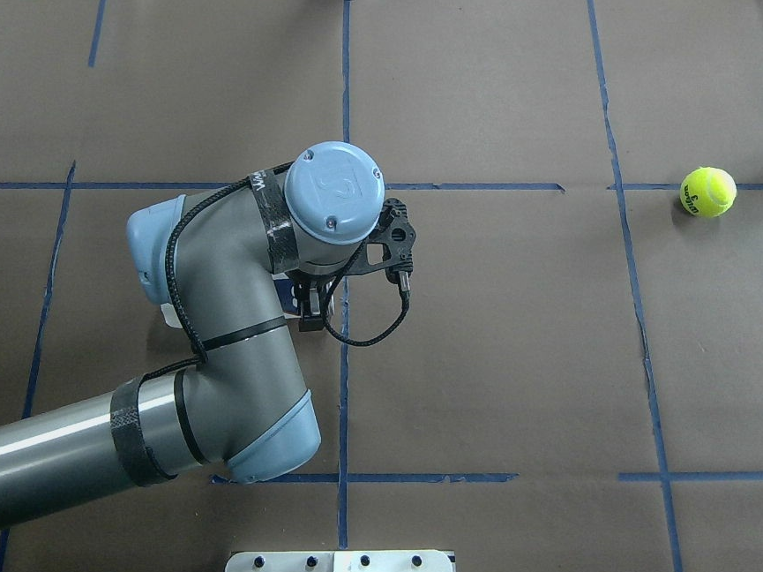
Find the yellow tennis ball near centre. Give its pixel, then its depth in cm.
(705, 191), 83.6 cm
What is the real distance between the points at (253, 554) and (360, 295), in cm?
34.2
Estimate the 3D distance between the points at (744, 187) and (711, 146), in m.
0.082
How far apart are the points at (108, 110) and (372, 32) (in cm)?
42.9
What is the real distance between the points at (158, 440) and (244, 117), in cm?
60.4
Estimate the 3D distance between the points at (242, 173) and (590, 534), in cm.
65.9
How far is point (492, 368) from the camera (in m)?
0.804
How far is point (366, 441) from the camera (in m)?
0.771
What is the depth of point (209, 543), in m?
0.732
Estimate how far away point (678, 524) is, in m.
0.740
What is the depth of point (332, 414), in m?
0.780
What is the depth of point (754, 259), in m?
0.859
